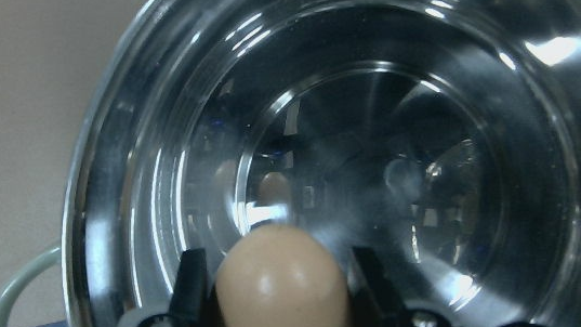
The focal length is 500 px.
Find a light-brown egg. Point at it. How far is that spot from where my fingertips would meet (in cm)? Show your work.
Where the fingertips would meet: at (276, 280), depth ≈ 16.0 cm
Light-brown egg: at (281, 288), depth ≈ 13.2 cm
Ahead = object depth − fingertip depth = 13.2 − 16.0 = -2.8 cm
Right of the fingertips ≈ -0.1 cm
Down from the fingertips ≈ -0.8 cm
Total distance = √(ahead² + right² + down²) = √((-2.8)² + (-0.1)² + (-0.8)²) = 2.9 cm
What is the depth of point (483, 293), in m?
0.236
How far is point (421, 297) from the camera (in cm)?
24.6
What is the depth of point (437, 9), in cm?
21.9
